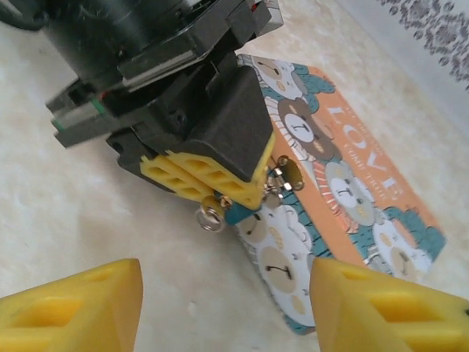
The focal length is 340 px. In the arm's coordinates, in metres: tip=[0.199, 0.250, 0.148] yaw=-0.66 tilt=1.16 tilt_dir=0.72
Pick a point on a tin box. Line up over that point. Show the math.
Tin box: pixel (355, 186)
Spot straight below the gripper: (128, 348)
Offset right in the picture: about 0.112 m
Offset up in the picture: about 0.083 m
Picture right, in the arm's axes = (cos(yaw), sin(yaw)) = (cos(-0.66), sin(-0.66)) = (0.790, -0.613)
Picture up, in the arm's axes = (-sin(yaw), cos(yaw)) = (0.613, 0.790)
Move = offset right * picture right + offset up * picture up = 0.112 * (0.790, -0.613) + 0.083 * (0.613, 0.790) = (0.139, -0.003) m
Target = tip + move = (0.199, 0.250) + (0.139, -0.003) = (0.338, 0.247) m
Distance to move = sqrt(0.139^2 + (-0.003)^2) = 0.139 m
Lined up to begin with (within 0.02 m)? 0.139 >= 0.02, so no
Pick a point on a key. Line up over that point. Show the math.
Key: pixel (210, 216)
Spot straight below the gripper: (128, 348)
Offset right in the picture: about 0.020 m
Offset up in the picture: about 0.052 m
Picture right, in the arm's axes = (cos(yaw), sin(yaw)) = (cos(-0.66), sin(-0.66)) = (0.790, -0.613)
Picture up, in the arm's axes = (-sin(yaw), cos(yaw)) = (0.613, 0.790)
Move = offset right * picture right + offset up * picture up = 0.020 * (0.790, -0.613) + 0.052 * (0.613, 0.790) = (0.048, 0.029) m
Target = tip + move = (0.199, 0.250) + (0.048, 0.029) = (0.247, 0.279) m
Distance to move = sqrt(0.048^2 + 0.029^2) = 0.056 m
Lined up to begin with (within 0.02 m)? 0.056 >= 0.02, so no
